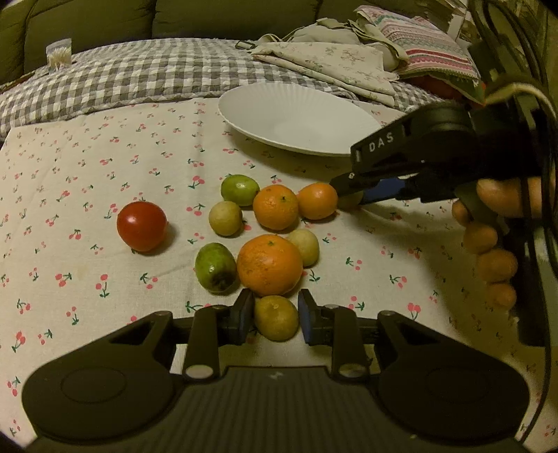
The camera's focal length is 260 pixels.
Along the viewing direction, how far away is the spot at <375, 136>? 14.5 centimetres.
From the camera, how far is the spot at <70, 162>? 23.9 centimetres.
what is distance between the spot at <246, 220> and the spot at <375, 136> 12.4 centimetres.
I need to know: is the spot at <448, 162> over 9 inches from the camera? No.
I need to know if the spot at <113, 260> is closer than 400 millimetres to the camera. Yes.
